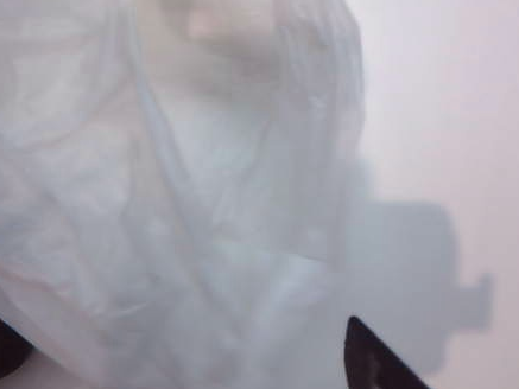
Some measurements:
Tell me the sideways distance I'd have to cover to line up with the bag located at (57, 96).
4.4 centimetres left
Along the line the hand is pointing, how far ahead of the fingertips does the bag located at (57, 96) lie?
roughly 12.7 centimetres
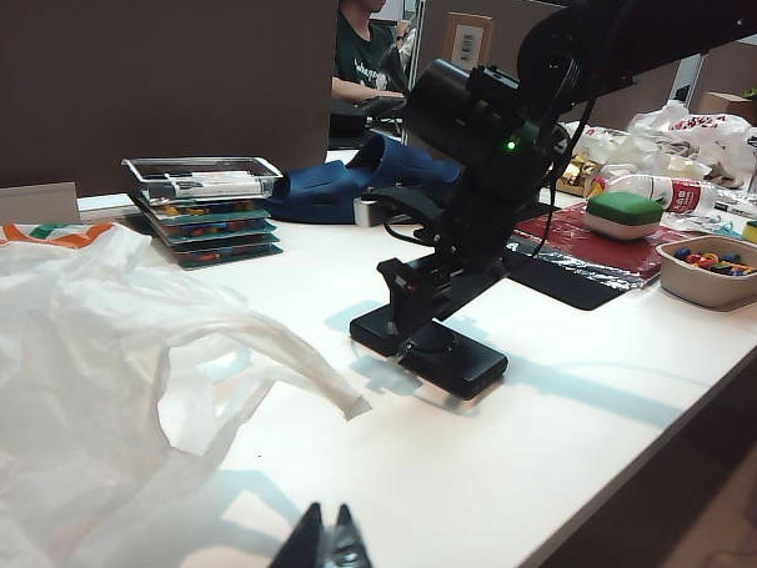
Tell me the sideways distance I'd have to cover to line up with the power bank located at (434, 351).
5.1 centimetres right
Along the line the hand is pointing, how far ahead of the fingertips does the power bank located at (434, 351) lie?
roughly 35.3 centimetres
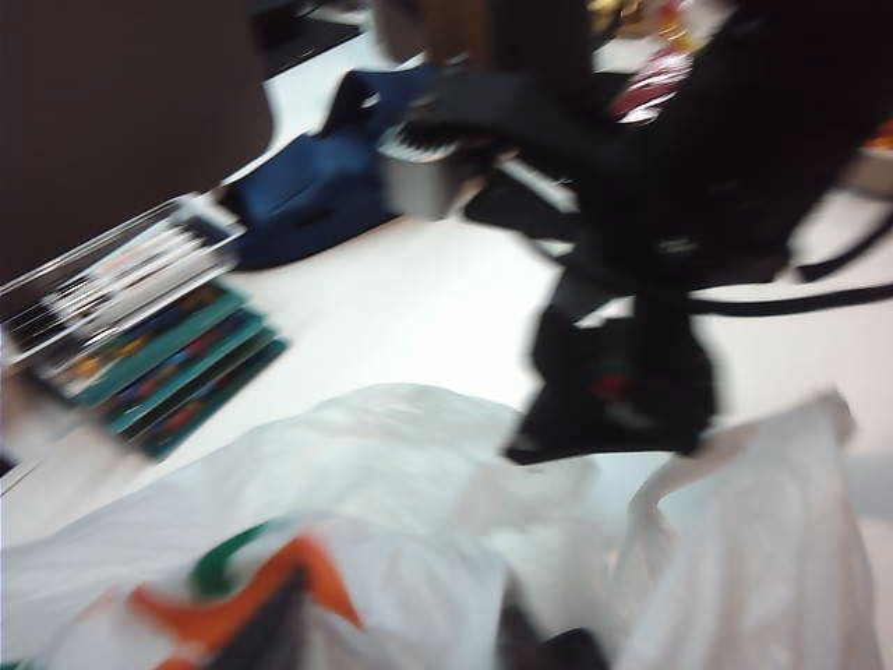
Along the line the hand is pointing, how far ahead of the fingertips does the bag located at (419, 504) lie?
roughly 21.2 centimetres
